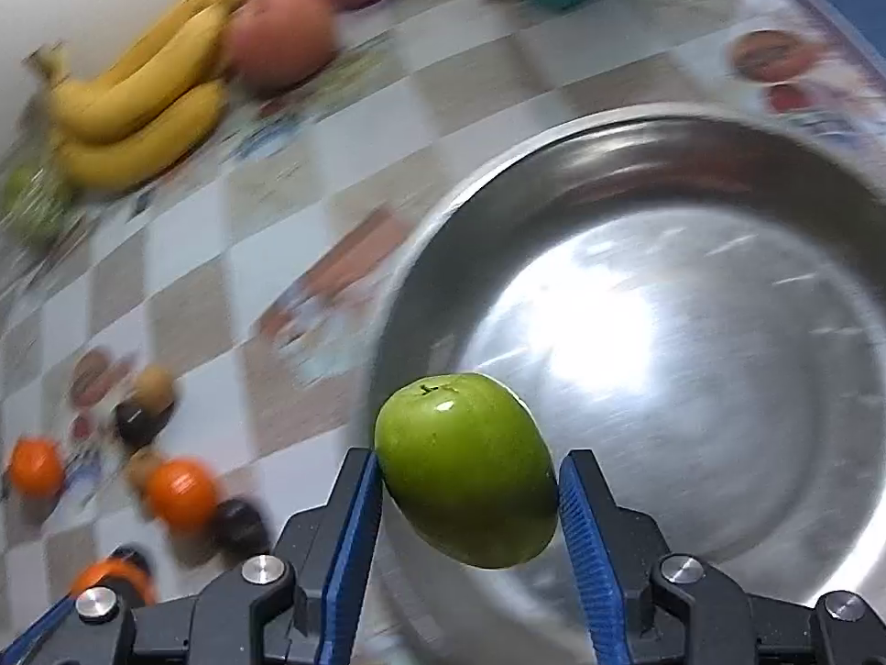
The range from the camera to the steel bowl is 0.21 m.
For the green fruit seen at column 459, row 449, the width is 0.03 m.
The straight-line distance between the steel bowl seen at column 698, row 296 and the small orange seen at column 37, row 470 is 0.38 m.
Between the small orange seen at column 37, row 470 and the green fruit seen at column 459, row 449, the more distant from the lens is the small orange.
